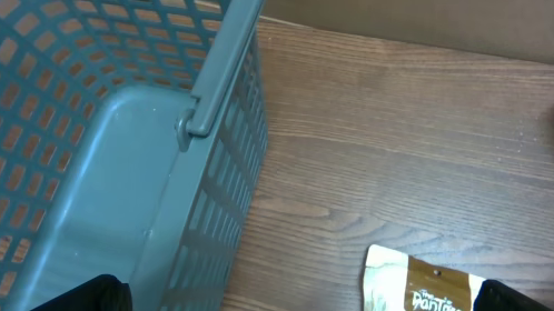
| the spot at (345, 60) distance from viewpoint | 501 mm |
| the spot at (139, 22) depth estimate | 359 mm |
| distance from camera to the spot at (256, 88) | 309 mm |
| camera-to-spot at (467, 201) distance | 410 mm |
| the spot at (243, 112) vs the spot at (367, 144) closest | the spot at (243, 112) |
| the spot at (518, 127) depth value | 433 mm |
